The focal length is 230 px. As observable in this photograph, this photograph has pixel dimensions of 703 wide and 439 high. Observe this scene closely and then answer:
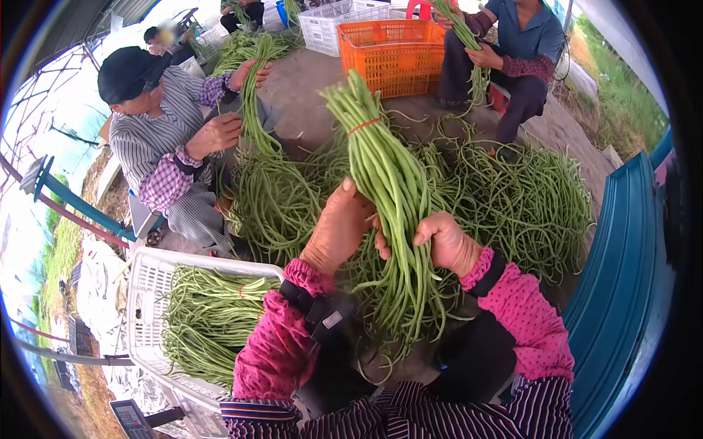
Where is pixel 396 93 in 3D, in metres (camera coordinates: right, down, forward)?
(0.303, -0.627, 1.023)

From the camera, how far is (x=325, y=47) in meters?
1.242

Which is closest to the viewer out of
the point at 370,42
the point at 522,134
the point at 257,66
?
the point at 257,66

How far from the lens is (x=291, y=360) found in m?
0.257

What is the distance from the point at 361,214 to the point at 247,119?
1.505 ft

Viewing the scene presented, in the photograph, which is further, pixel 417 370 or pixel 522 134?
pixel 522 134

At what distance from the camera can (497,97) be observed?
2.751 ft

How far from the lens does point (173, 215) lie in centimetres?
46.9

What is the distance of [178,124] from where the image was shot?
0.552 meters

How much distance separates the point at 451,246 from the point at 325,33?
151.5 cm

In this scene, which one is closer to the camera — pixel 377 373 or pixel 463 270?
pixel 463 270

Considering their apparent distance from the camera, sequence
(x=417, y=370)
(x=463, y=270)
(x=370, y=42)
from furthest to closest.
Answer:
1. (x=370, y=42)
2. (x=417, y=370)
3. (x=463, y=270)

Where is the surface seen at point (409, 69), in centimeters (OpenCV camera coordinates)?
(33.7, -68.2, 86.7)

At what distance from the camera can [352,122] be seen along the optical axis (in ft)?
0.831

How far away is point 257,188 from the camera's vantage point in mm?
722

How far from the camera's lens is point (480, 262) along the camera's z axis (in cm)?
25.4

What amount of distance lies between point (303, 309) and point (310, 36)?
1.721 meters

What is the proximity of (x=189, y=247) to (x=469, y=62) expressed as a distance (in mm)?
1537

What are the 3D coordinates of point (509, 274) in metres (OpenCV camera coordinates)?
(0.236, 0.083, 0.235)

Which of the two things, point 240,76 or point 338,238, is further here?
point 240,76

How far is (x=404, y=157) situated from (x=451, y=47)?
850 mm

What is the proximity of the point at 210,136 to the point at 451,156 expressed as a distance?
90.5cm

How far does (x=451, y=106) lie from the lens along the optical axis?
3.041ft
